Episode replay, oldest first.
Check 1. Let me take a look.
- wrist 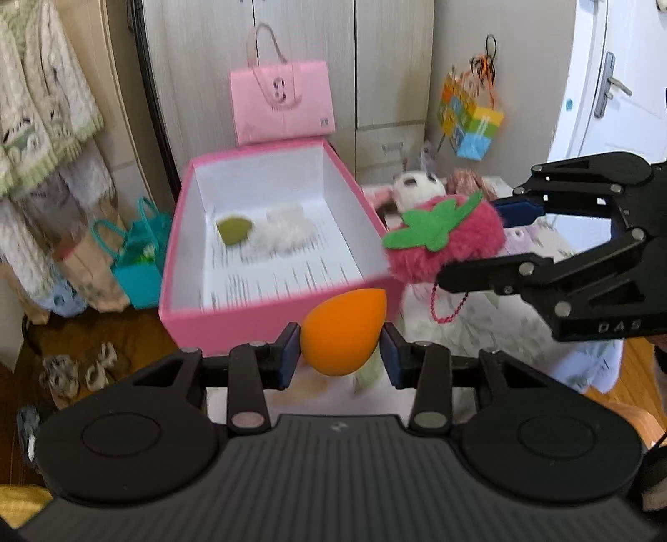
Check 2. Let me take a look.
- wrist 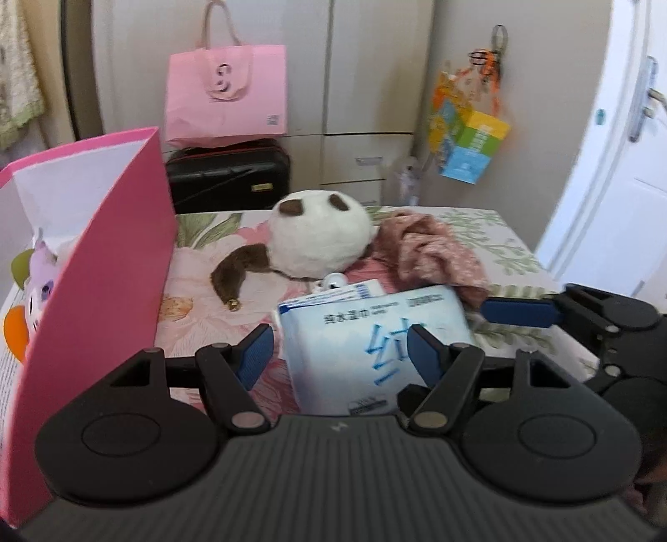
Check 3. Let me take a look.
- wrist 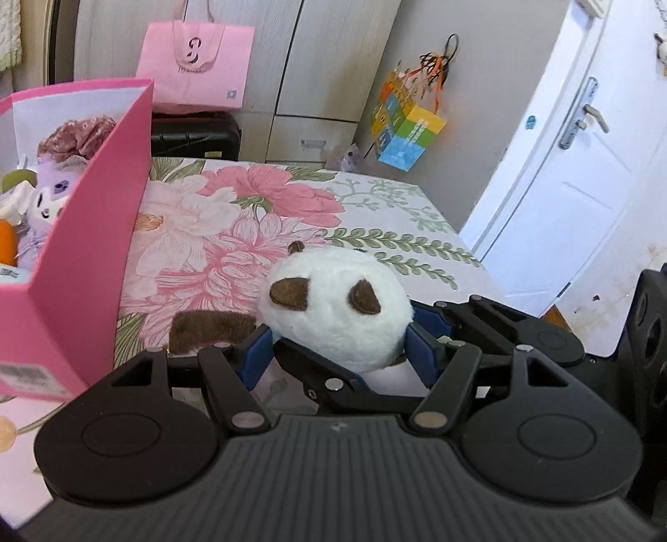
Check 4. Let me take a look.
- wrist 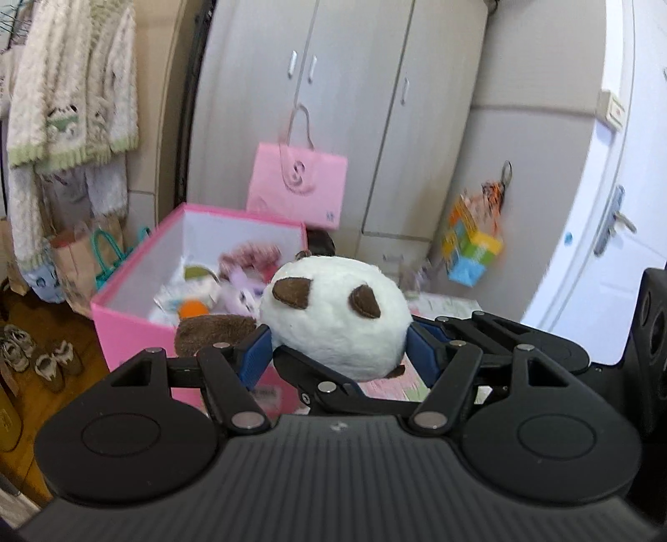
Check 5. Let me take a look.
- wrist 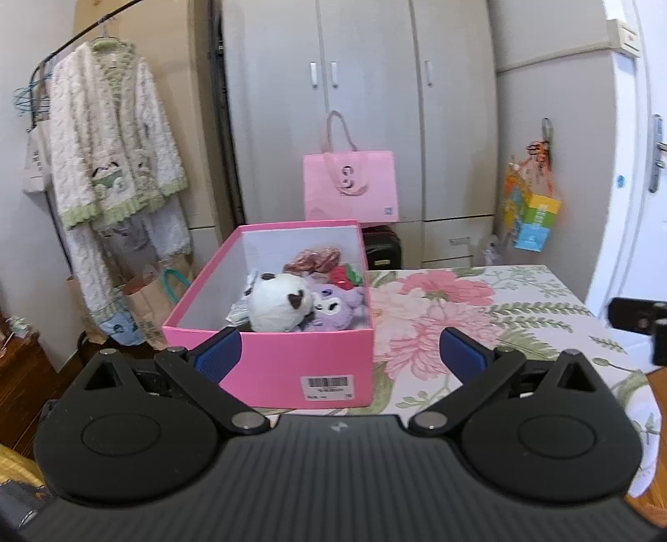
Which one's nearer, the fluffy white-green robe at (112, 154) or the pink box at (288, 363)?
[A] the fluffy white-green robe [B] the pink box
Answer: B
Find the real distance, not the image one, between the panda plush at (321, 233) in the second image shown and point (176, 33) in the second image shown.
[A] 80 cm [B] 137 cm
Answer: A
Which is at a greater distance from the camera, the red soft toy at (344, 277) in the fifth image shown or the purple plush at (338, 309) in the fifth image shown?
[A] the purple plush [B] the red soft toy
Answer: B
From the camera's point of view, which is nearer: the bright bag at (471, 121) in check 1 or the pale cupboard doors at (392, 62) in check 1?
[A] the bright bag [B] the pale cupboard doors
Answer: A
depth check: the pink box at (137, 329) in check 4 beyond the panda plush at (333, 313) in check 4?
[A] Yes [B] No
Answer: A
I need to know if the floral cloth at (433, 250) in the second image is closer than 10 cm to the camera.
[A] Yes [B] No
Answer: B
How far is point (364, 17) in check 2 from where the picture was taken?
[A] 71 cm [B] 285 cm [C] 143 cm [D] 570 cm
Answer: A
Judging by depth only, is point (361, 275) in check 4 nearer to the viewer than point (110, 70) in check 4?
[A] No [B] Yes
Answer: B
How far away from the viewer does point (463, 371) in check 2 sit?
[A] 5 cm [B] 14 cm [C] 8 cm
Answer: C
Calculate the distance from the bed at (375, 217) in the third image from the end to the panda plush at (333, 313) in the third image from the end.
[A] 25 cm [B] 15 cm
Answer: A
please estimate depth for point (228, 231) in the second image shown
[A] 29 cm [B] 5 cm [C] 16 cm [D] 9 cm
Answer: A
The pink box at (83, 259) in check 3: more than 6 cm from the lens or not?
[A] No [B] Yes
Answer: B
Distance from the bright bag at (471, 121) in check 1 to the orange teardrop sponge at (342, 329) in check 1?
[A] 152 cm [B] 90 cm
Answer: B
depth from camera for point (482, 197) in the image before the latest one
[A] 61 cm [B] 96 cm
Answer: B
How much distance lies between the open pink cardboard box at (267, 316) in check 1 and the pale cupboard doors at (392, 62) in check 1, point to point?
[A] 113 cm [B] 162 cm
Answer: A
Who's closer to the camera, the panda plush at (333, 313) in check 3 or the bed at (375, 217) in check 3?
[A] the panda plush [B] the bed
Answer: A
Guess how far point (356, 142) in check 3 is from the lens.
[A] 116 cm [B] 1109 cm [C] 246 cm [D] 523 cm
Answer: A
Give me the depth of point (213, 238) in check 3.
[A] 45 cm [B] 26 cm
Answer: B
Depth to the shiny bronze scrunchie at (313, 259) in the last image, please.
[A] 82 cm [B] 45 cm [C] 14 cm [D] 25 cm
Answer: B
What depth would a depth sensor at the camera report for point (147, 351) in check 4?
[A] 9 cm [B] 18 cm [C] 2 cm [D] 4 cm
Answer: A
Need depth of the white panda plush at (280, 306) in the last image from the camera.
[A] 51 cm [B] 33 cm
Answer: B
